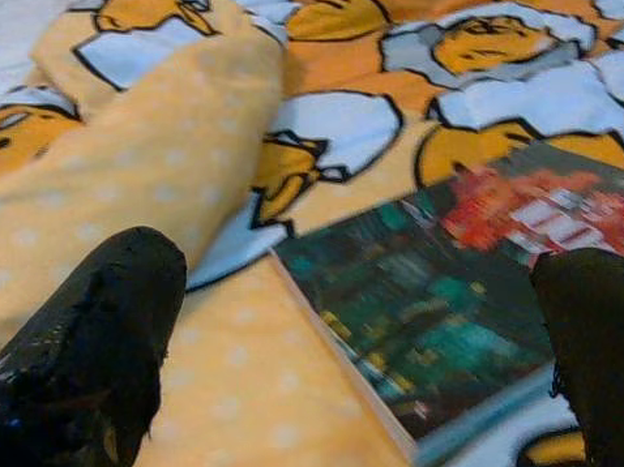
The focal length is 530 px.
the surface at column 192, row 0 observed depth: 49 cm
3D dist the surface at column 231, row 101 to the surface at column 170, row 67: 5 cm
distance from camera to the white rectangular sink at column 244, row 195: no white rectangular sink in this image
